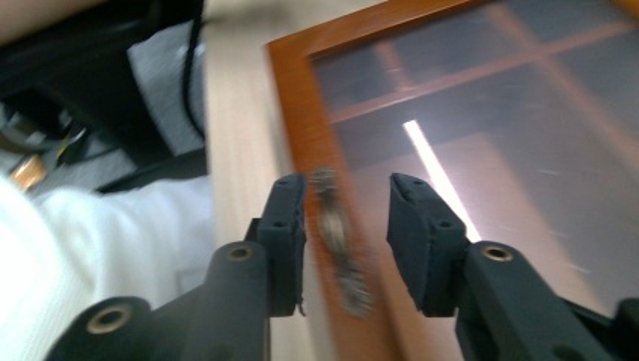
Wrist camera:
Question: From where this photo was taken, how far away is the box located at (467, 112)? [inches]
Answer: 7.9 in

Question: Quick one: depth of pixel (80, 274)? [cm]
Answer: 22.8 cm

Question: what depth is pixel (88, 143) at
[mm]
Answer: 1342 mm

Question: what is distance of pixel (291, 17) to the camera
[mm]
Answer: 307 mm

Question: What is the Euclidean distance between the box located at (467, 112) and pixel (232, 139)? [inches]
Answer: 6.4 in

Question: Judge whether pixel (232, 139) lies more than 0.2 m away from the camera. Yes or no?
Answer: yes

